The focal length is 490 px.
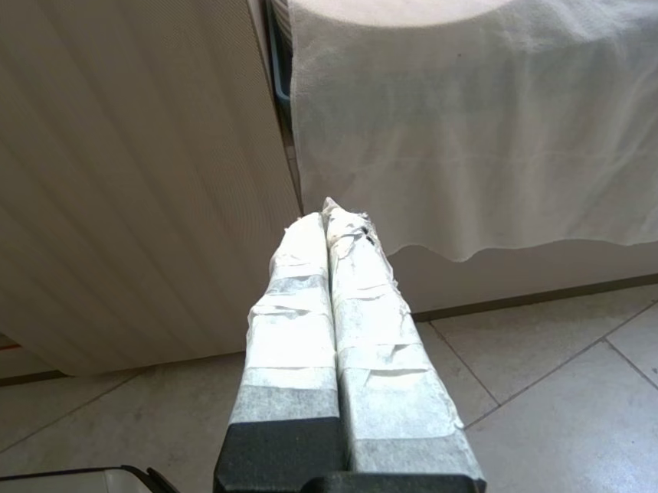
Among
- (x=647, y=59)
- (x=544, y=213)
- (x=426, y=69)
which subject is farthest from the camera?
(x=544, y=213)

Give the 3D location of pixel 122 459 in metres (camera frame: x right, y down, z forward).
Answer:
(-0.306, 0.317, 0.705)

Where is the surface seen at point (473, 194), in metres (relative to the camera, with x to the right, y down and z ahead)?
(0.142, -0.052, 0.504)

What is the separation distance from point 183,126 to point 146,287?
0.251 meters

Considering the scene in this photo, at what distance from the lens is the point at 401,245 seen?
1.843 ft

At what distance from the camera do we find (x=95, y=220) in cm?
44.9

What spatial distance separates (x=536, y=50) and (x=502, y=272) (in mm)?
330

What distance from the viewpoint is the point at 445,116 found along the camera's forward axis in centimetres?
42.5

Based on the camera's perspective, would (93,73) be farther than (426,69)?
No

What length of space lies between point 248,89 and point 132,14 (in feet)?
0.310

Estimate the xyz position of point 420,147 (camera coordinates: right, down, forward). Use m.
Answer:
(0.080, -0.088, 0.446)

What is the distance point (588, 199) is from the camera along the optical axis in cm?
54.2

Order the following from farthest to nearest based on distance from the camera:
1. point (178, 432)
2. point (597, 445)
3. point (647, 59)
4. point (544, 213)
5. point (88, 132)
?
point (178, 432)
point (597, 445)
point (544, 213)
point (647, 59)
point (88, 132)

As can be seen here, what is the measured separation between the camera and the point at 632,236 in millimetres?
590

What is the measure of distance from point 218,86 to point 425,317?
52.4cm

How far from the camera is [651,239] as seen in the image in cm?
60.1

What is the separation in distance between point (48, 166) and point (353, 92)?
25.6cm

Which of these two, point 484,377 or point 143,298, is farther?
point 484,377

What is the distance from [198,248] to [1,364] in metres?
0.471

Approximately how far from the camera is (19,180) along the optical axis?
1.290 feet

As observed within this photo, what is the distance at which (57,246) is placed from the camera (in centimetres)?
47.2

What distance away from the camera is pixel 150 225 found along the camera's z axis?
465 mm

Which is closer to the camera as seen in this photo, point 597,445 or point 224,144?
point 224,144
